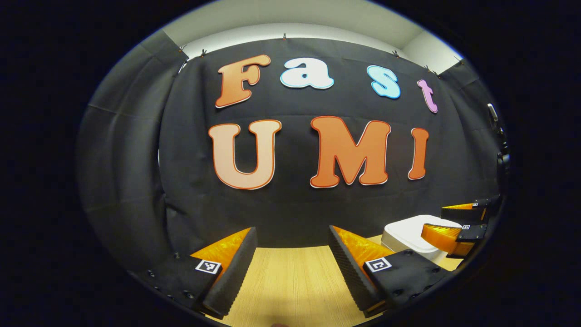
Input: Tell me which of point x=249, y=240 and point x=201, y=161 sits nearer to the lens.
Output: It looks like point x=249, y=240 is nearer.
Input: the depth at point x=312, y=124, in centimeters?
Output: 51 centimeters from the camera.
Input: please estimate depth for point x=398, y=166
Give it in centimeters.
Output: Roughly 53 centimeters from the viewpoint.
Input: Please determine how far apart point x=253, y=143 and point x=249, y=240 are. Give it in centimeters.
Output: Roughly 45 centimeters.
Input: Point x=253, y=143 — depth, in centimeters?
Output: Its depth is about 51 centimeters.
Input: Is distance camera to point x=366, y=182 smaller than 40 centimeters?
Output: Nope
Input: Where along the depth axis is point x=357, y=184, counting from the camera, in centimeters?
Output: I'd estimate 54 centimeters.
